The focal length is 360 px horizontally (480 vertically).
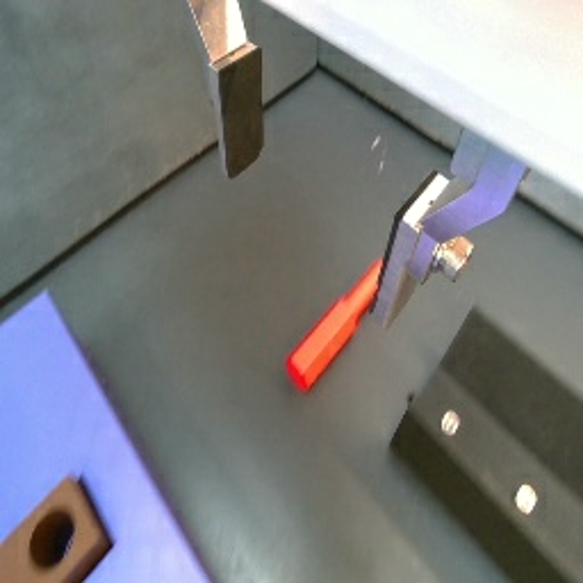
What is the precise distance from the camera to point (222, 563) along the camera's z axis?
0.676 feet

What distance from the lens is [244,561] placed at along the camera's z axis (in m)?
0.206

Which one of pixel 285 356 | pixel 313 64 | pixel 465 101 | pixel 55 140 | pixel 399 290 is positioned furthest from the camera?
pixel 313 64

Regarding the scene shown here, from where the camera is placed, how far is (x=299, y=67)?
1.398ft

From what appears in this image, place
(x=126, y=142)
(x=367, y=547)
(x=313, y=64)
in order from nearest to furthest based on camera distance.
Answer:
(x=367, y=547) → (x=126, y=142) → (x=313, y=64)

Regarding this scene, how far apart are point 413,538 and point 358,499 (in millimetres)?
35

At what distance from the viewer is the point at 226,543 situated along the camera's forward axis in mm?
211

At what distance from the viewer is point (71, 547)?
0.503 ft

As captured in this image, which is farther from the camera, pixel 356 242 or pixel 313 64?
pixel 313 64

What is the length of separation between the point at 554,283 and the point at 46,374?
37.5 cm

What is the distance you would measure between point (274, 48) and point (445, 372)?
32.1cm

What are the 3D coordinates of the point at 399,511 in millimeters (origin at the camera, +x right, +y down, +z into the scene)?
(71, 100, 218)

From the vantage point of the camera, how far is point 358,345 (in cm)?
27.1

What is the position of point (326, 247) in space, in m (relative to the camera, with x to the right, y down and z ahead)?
(0.037, -0.031, 0.315)

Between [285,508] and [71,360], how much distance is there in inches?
5.65

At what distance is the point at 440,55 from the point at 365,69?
1.276ft

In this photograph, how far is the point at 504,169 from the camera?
8.5 centimetres

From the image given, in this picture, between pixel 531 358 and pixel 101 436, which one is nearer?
pixel 101 436

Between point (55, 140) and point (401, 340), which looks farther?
point (55, 140)

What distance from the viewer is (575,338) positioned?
0.271 meters

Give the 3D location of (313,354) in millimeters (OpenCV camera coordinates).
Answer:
(19, 31, 244)

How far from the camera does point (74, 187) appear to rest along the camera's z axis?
30.7 cm

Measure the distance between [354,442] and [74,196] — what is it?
27.7cm
